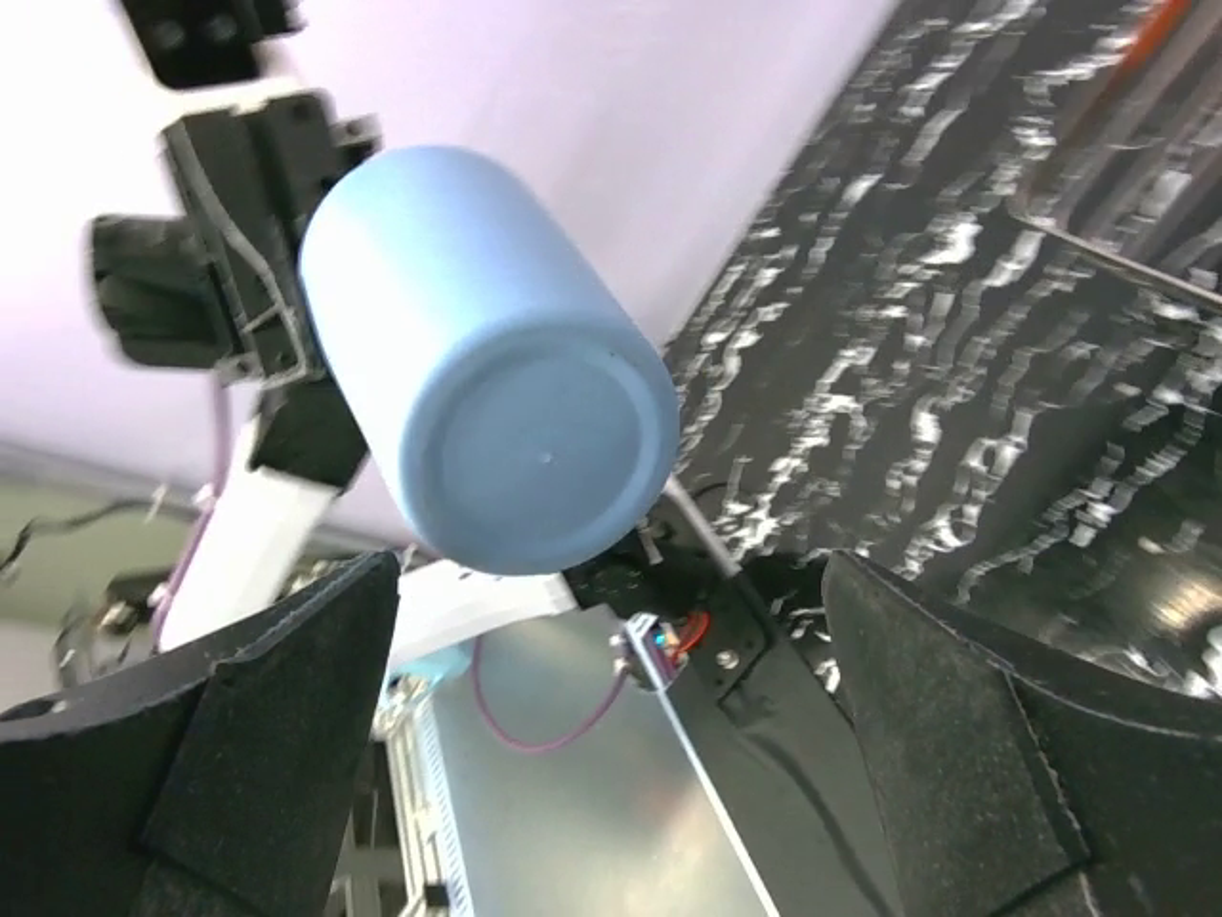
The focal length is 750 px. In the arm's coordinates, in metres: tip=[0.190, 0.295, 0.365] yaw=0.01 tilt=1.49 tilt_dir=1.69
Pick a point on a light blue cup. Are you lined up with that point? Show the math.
Light blue cup: at (516, 405)
Going straight down, the gripper lands at: (1211, 768)
Error right in the image ≈ 0.005 m (measured parallel to the ground, though from here the point appears left of the landing spot)
Error up in the image ≈ 0.024 m
Image right, in the arm's axes = (cos(yaw), sin(yaw)) = (cos(0.01), sin(0.01)) = (1.000, 0.010)
Image up, in the arm's axes = (-sin(yaw), cos(yaw)) = (-0.010, 1.000)
Move = error right × image right + error up × image up = 0.005 × (1.000, 0.010) + 0.024 × (-0.010, 1.000) = (0.005, 0.024) m
Goal = tip + move = (0.190, 0.295) + (0.005, 0.024) = (0.195, 0.319) m
Length of the move = √(0.005² + 0.024²) = 0.025 m
Lined up (within 0.02 m)? 0.025 ≥ 0.02, so no
